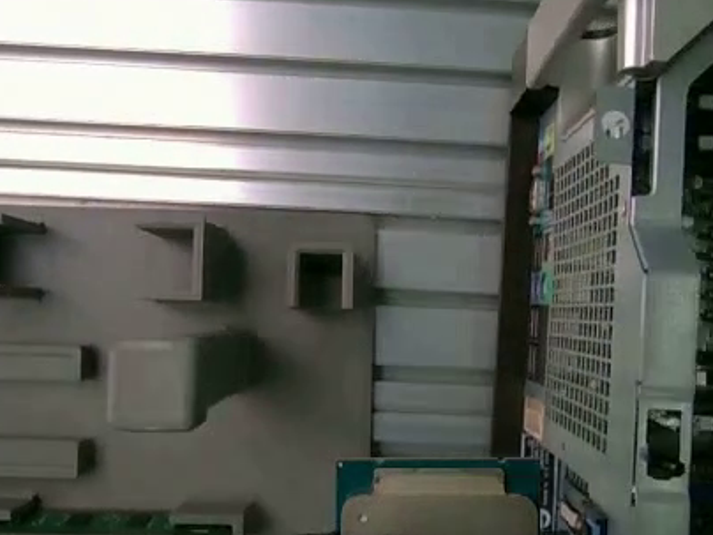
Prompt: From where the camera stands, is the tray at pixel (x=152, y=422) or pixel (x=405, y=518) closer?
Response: Pixel (x=405, y=518)

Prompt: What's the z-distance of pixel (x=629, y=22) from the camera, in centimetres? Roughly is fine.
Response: 21 cm

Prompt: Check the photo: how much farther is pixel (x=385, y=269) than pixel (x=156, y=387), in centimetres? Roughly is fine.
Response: 15 cm

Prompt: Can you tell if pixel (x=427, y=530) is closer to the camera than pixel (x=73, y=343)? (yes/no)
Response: Yes

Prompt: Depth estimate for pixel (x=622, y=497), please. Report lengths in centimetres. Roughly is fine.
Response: 20 cm

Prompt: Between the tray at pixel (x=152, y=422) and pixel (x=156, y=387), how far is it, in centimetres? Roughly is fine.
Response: 1 cm

